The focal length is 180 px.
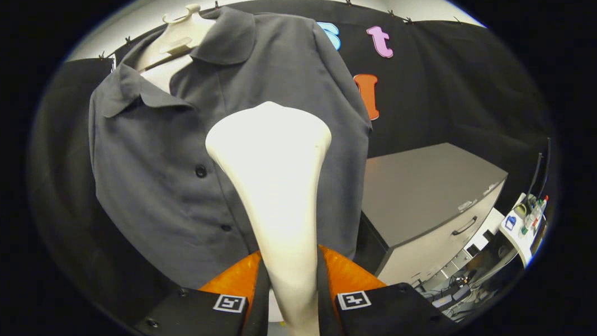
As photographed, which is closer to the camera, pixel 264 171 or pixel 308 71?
pixel 264 171

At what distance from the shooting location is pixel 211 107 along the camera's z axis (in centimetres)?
20.5

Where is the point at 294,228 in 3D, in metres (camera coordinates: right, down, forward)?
(-0.002, 0.044, 0.109)

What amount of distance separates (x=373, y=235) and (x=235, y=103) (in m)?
0.334

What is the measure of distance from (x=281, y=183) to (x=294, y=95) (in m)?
0.172

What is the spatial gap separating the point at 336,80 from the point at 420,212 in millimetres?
322

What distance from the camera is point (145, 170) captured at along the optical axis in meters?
0.206

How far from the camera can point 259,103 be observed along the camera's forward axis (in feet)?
0.727

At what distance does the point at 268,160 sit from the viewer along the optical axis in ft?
0.376

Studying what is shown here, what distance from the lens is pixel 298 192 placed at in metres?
0.113

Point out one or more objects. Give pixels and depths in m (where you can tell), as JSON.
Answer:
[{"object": "white garment steamer", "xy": [273, 174], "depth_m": 0.113}, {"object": "grey cabinet", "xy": [427, 190], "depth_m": 0.359}, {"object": "dark grey button-up shirt", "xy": [164, 151], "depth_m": 0.208}, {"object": "small white cart", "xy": [517, 222]}, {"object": "pale mannequin bust", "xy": [181, 37]}]

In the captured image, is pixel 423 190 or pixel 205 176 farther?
pixel 423 190

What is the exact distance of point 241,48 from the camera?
0.182 m

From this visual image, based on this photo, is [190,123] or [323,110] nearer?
[190,123]

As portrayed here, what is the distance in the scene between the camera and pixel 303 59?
21.7cm

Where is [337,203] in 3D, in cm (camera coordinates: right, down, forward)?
(6.4, 6.5, 28.6)

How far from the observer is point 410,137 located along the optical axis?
45.05 inches

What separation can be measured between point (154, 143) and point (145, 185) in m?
0.078
